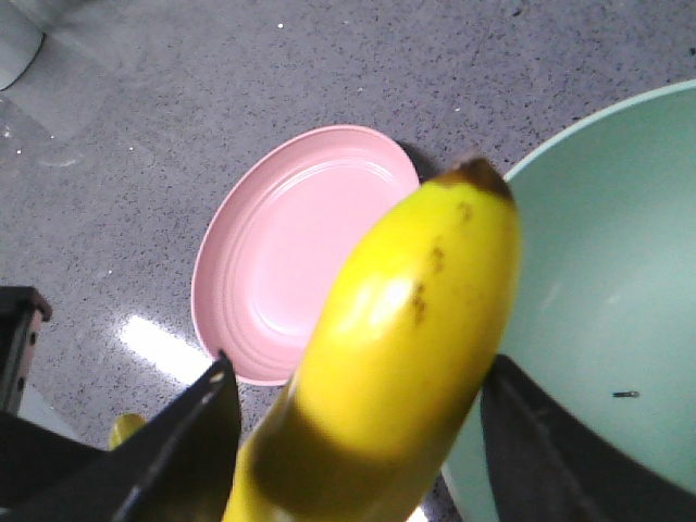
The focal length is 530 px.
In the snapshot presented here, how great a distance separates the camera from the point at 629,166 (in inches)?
8.89

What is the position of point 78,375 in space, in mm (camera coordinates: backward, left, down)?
(-490, 249, 115)

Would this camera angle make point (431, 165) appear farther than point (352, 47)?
No

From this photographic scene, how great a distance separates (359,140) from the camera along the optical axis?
396mm

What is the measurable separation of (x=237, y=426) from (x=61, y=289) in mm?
553

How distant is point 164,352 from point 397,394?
0.389 m

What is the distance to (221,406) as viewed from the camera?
9.8cm

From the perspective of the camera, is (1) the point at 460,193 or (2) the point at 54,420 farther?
(2) the point at 54,420

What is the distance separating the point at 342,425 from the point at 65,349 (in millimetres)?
511

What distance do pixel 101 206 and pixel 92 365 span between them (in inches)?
8.20

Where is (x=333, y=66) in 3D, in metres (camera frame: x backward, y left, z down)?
(-0.496, 0.018, -0.170)

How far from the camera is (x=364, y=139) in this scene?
391 mm

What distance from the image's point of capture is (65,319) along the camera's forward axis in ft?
1.793

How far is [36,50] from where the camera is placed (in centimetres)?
100.7

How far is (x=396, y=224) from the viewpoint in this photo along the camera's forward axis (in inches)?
3.84

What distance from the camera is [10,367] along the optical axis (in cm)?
17.8

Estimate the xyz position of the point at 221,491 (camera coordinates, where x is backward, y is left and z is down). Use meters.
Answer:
(-0.097, 0.024, 0.044)

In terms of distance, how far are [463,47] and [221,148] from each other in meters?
0.255

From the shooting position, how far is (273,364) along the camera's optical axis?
0.362 metres

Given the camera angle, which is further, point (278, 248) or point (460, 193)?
point (278, 248)

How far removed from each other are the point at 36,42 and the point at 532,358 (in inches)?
43.52

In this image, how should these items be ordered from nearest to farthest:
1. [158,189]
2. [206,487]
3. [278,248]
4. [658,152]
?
[206,487] → [658,152] → [278,248] → [158,189]

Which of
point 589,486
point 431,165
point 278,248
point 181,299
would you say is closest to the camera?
point 589,486
